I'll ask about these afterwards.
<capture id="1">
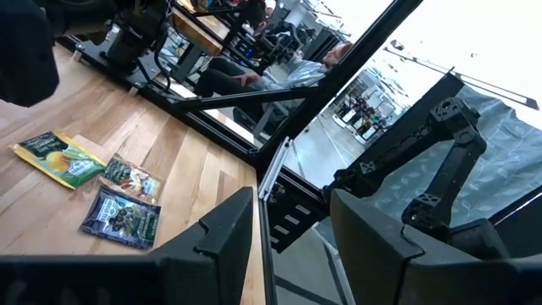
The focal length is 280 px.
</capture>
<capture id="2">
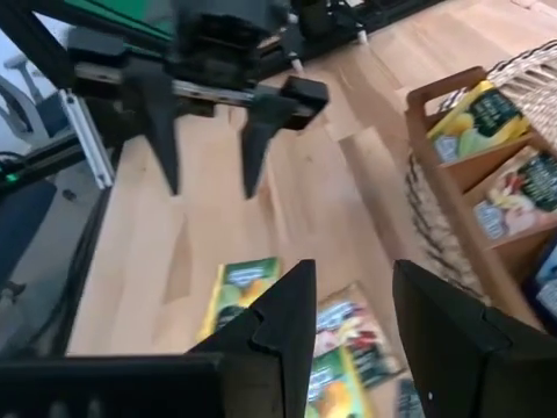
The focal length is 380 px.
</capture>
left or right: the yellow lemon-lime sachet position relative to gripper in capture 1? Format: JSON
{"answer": "left"}
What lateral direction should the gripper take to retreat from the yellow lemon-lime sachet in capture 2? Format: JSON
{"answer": "left"}
